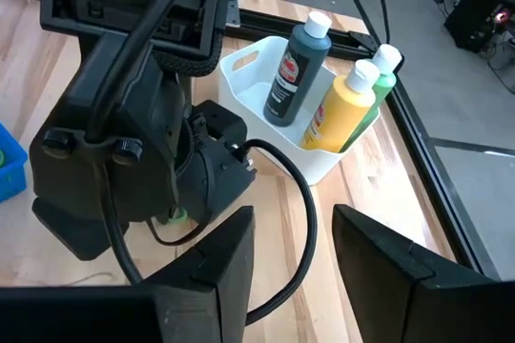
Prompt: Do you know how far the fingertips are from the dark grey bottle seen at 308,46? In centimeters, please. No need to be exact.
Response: Approximately 30 cm

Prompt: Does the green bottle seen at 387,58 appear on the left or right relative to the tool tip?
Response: Right

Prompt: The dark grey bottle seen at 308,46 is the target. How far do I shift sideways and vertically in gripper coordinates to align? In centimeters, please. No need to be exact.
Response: Right by 3 cm and up by 6 cm

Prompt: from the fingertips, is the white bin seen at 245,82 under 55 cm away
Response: Yes

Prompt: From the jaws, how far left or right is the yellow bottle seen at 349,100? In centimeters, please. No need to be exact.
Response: Right by 7 cm

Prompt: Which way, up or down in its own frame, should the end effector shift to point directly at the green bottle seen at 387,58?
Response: Up

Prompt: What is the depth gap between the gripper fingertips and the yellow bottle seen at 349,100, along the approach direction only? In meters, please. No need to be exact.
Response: Approximately 0.22 m

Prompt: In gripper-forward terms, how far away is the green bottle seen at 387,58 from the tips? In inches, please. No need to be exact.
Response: Approximately 11 in

